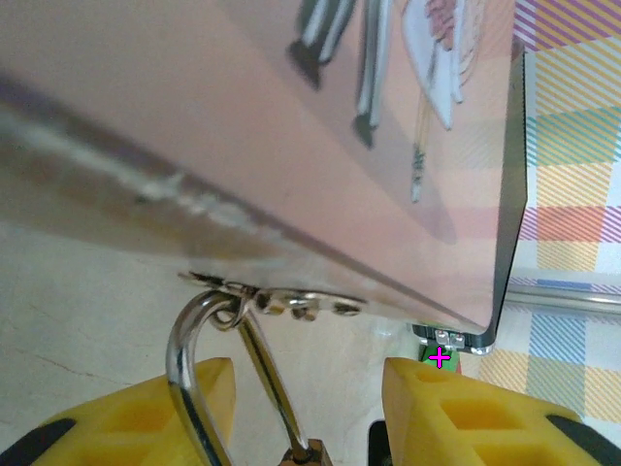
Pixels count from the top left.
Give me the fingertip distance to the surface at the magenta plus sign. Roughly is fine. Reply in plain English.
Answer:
Close to 30 centimeters.
